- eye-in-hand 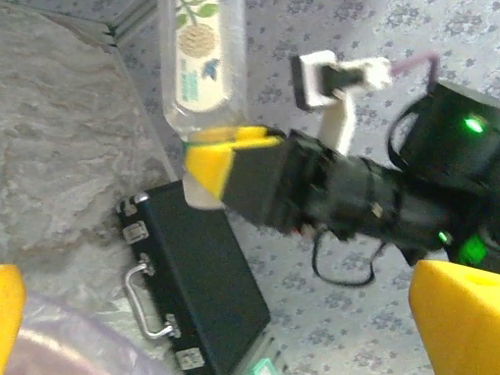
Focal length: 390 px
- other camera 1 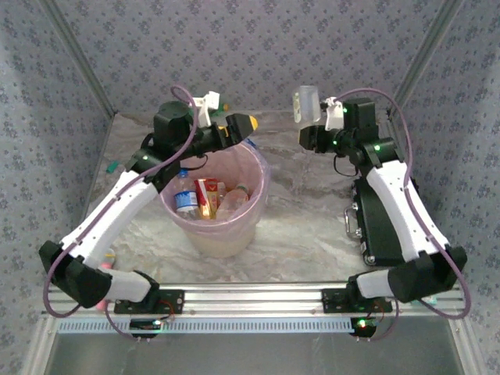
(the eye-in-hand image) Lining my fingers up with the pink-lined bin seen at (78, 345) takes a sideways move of five centimetres left.
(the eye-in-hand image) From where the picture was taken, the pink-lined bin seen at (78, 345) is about fourteen centimetres away.
